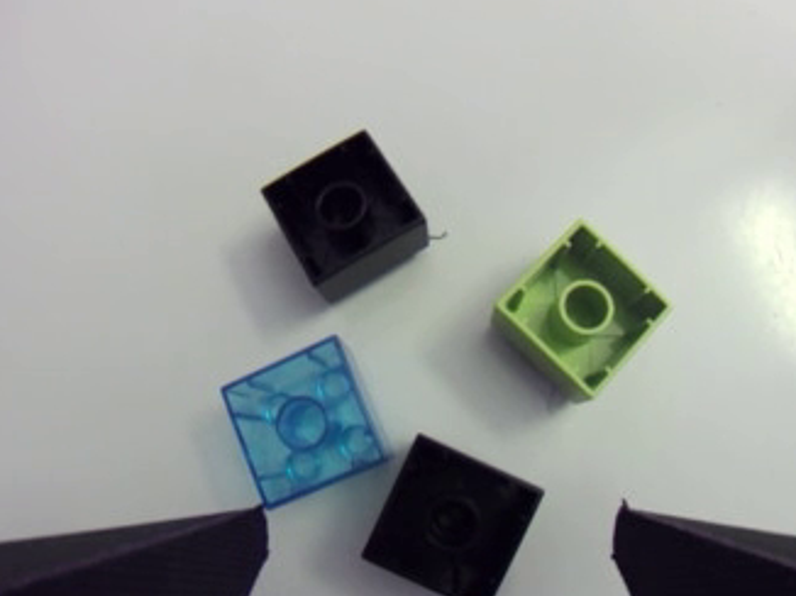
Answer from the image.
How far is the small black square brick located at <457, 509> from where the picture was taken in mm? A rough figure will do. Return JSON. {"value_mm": 124}
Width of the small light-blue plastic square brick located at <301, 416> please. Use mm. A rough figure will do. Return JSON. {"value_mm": 30}
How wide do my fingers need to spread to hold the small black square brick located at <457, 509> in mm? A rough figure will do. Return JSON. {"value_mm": 31}
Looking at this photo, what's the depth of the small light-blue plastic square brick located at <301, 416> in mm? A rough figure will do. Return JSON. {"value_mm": 126}
